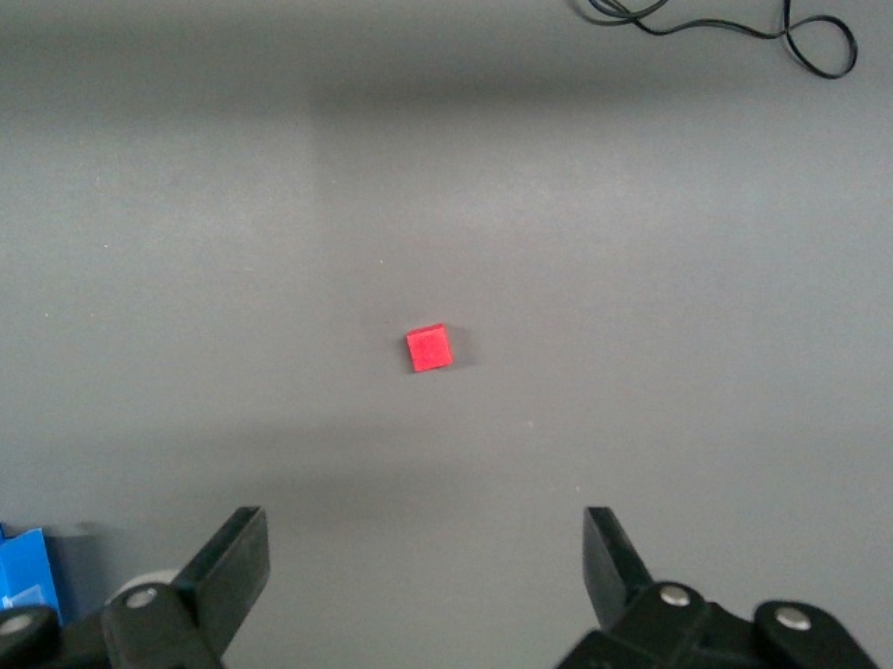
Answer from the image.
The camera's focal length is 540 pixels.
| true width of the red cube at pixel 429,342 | 0.04m |
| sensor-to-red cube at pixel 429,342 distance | 0.52m |
